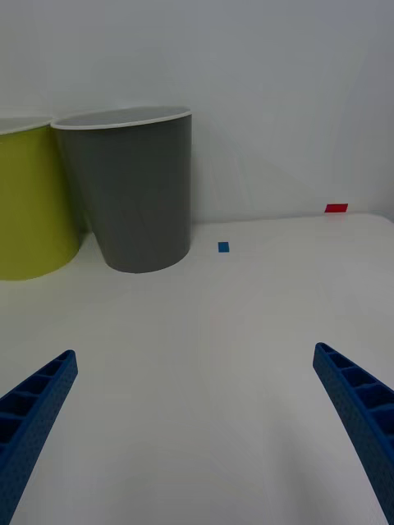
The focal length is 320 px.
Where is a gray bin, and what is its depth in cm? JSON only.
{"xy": [132, 194], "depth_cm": 45.9}
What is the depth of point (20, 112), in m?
0.60
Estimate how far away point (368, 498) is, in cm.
22.7
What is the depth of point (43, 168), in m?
0.51
